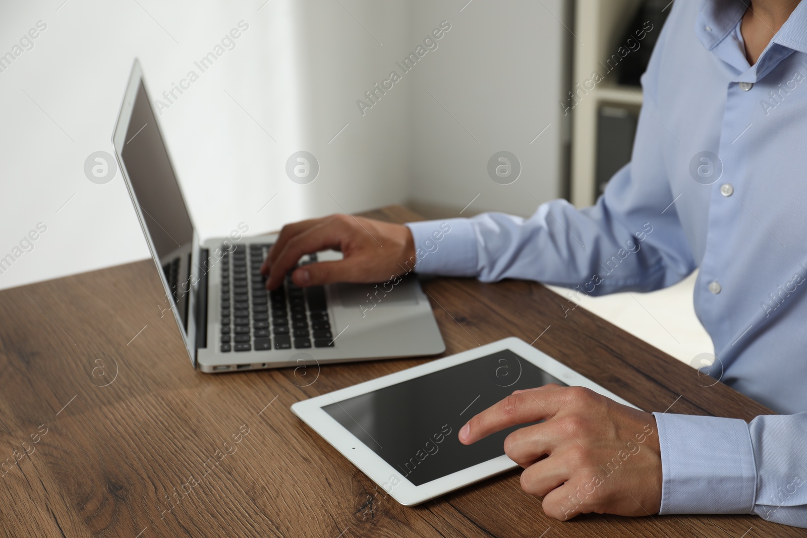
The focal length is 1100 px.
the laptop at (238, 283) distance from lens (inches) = 40.4
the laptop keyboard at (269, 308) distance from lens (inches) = 38.8
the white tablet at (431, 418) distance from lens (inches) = 32.3
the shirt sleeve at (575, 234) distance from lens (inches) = 43.0
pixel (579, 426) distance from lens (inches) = 30.1
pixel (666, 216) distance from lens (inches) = 43.5
